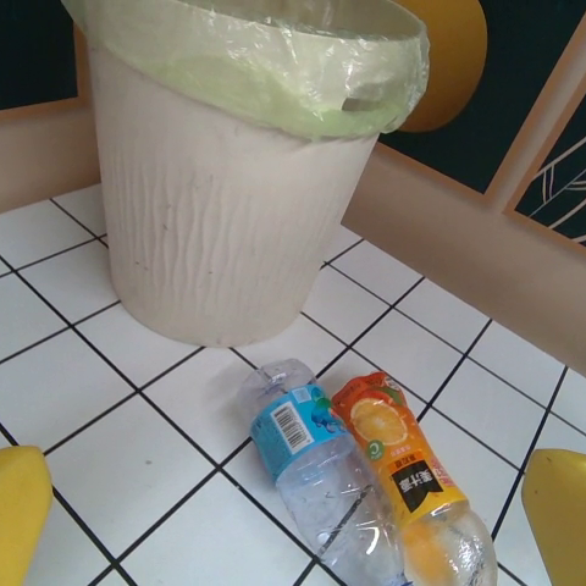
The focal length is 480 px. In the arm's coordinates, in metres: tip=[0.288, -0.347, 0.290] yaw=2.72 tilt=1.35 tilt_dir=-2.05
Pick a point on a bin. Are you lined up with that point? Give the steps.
Bin: at (242, 110)
Spot straight below the gripper: below the image
Error right in the image ≈ -0.021 m
Error up in the image ≈ 0.252 m
Image right, in the arm's axes = (cos(yaw), sin(yaw)) = (cos(2.72), sin(2.72)) = (-0.912, 0.409)
Image up, in the arm's axes = (-sin(yaw), cos(yaw)) = (-0.409, -0.912)
Move = error right * image right + error up * image up = -0.021 * (-0.912, 0.409) + 0.252 * (-0.409, -0.912) = (-0.084, -0.238) m
New position = tip + move = (0.288, -0.347) + (-0.084, -0.238) = (0.204, -0.585) m
Length of the move = sqrt((-0.084)^2 + (-0.238)^2) = 0.252 m
Lined up (within 0.02 m)? 0.252 >= 0.02, so no
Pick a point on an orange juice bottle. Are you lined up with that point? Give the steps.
Orange juice bottle: at (448, 548)
Spot straight below the gripper: below the image
Error right in the image ≈ 0.170 m
Error up in the image ≈ 0.094 m
Image right, in the arm's axes = (cos(yaw), sin(yaw)) = (cos(2.72), sin(2.72)) = (-0.912, 0.409)
Image up, in the arm's axes = (-sin(yaw), cos(yaw)) = (-0.409, -0.912)
Move = error right * image right + error up * image up = 0.170 * (-0.912, 0.409) + 0.094 * (-0.409, -0.912) = (-0.193, -0.016) m
New position = tip + move = (0.288, -0.347) + (-0.193, -0.016) = (0.095, -0.363) m
Length of the move = sqrt((-0.193)^2 + (-0.016)^2) = 0.194 m
Lined up (within 0.02 m)? 0.194 >= 0.02, so no
